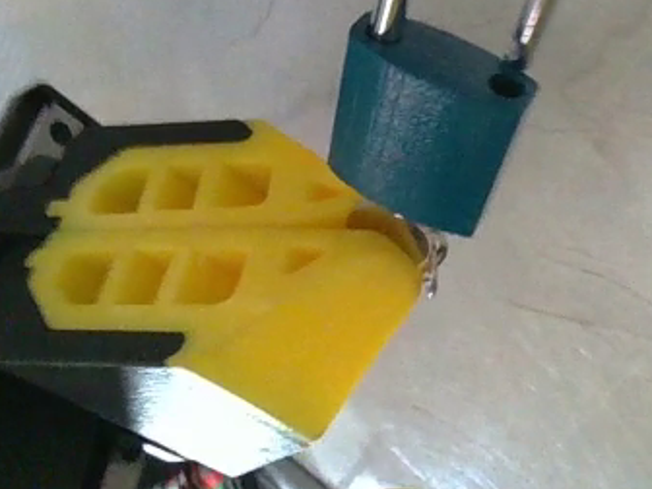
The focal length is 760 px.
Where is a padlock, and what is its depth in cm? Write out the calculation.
Location: (431, 107)
Edge pixels: (351, 36), (530, 77)
Apparent span = √((530 − 351)² + (77 − 36)²) = 184 px
Real span ≈ 2.4 cm
Distance = focal length × real span ÷ apparent span = 760 × 2.4 ÷ 184 = 9.9 cm
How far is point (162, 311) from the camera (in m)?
0.121
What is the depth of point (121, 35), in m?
0.310
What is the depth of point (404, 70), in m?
0.094
